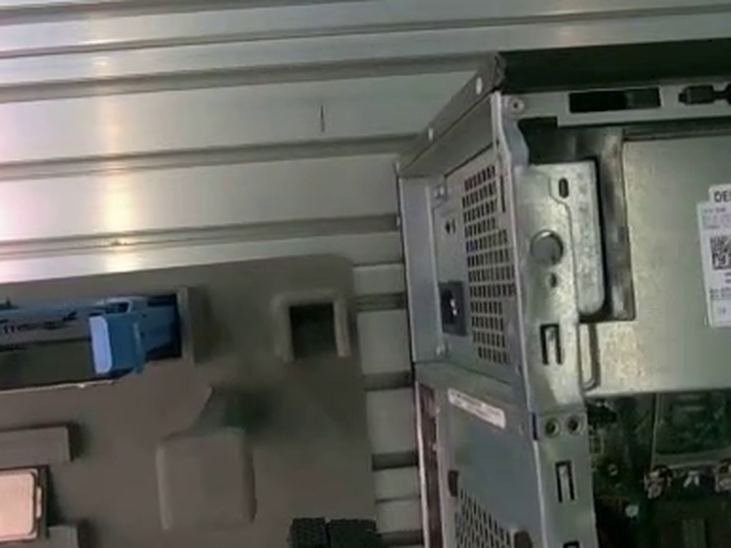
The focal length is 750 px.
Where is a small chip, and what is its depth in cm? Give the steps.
Location: (6, 497)
Edges: (7, 471), (7, 541)
Size in pixels = 541 - 471 = 70 px
True size ≈ 3.2 cm
Distance = focal length × true size / size in pixels = 750 × 3.2 / 70 = 34.3 cm
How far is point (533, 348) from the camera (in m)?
0.208
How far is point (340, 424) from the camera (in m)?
0.372
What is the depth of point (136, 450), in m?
0.366
